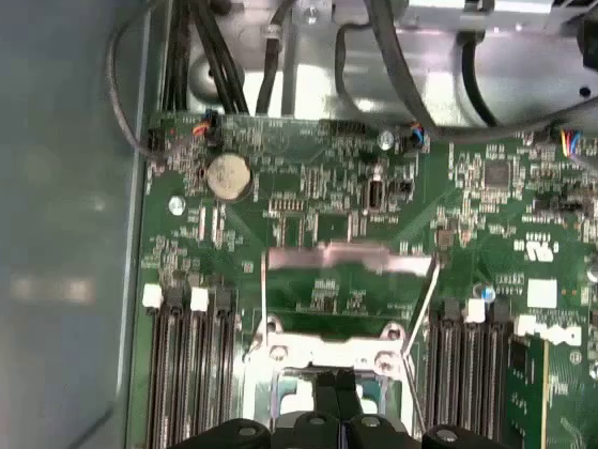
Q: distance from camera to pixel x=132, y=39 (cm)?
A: 17.4 centimetres or so.
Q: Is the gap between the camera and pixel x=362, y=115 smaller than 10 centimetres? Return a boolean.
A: False
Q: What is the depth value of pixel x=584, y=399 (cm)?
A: Looks like 19.4 centimetres.
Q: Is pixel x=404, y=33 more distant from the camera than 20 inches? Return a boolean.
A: False
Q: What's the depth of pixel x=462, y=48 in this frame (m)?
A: Around 0.208 metres.
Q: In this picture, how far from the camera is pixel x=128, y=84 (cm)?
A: Roughly 17.5 centimetres from the viewpoint.
